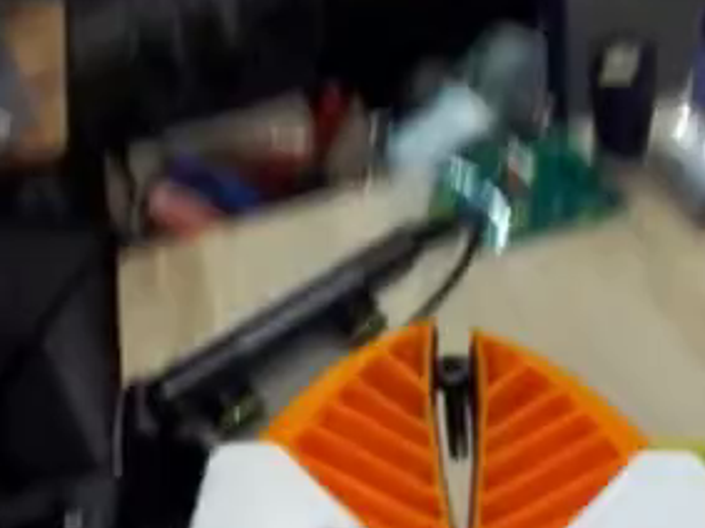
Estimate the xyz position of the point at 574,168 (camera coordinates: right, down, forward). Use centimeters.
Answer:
(23.0, -9.9, 93.4)

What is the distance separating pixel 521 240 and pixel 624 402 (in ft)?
0.744

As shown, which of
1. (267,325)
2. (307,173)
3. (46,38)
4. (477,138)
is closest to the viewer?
(267,325)

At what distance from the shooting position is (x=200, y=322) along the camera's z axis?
837 mm

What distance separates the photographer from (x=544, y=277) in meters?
0.805

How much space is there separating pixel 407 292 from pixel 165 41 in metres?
2.440

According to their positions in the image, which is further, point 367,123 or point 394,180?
point 367,123

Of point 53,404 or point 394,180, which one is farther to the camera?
point 394,180

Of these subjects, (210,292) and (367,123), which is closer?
(210,292)

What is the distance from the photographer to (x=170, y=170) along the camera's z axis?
116.9 centimetres

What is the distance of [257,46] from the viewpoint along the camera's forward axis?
296.2 centimetres

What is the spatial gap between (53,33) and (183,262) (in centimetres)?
97.0

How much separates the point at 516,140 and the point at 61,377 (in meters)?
0.531

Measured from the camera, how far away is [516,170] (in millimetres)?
947

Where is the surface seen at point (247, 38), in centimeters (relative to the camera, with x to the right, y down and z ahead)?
(-32.6, -71.6, 300.3)

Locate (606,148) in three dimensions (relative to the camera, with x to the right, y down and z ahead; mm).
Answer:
(266, -121, 941)

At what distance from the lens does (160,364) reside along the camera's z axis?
0.799 m

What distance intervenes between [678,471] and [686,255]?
696 mm

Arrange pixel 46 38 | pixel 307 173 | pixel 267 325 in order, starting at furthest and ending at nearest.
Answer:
pixel 46 38 > pixel 307 173 > pixel 267 325

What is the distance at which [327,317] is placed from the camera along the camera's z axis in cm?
35.7

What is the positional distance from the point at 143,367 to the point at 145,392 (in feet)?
1.632

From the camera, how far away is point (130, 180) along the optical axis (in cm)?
118.8

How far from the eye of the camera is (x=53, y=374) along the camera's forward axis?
81.9 centimetres
